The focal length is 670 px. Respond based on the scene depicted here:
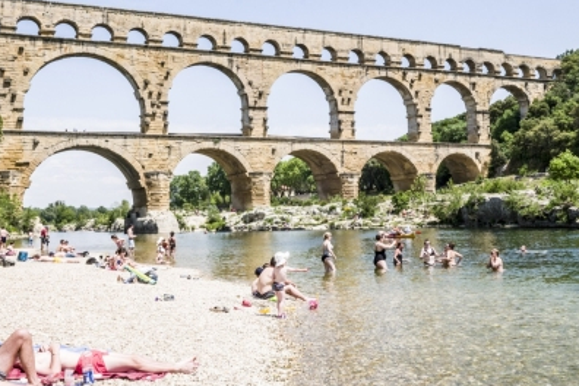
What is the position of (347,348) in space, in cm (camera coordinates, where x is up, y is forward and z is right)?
(-183, 796, 68)

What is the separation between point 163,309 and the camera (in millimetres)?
10358

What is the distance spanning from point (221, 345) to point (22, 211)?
105 feet

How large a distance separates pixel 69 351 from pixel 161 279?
903 centimetres

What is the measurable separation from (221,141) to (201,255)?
16725 mm

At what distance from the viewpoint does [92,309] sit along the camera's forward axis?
32.2 feet

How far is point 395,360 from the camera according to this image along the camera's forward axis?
7.28 metres

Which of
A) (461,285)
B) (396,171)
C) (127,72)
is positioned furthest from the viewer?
(396,171)

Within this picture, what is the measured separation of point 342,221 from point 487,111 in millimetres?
18039

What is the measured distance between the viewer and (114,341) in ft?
25.5

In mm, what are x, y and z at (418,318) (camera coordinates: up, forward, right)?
(-1799, 9660, 1869)

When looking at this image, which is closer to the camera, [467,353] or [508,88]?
[467,353]

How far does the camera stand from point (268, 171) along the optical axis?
41.3 metres

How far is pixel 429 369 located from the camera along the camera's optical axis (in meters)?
6.85

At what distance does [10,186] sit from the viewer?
34.6 m

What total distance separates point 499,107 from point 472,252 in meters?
45.9

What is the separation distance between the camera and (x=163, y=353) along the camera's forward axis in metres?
7.35

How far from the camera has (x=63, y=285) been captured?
12.3 metres

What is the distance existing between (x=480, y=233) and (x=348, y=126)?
18.0m

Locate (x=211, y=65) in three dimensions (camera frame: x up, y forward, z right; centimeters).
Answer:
(789, 4117, -481)

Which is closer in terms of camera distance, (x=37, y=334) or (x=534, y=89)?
(x=37, y=334)

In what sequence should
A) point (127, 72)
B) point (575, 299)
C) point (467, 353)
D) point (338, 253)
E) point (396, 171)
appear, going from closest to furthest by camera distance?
point (467, 353), point (575, 299), point (338, 253), point (127, 72), point (396, 171)

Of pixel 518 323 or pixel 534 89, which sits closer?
pixel 518 323
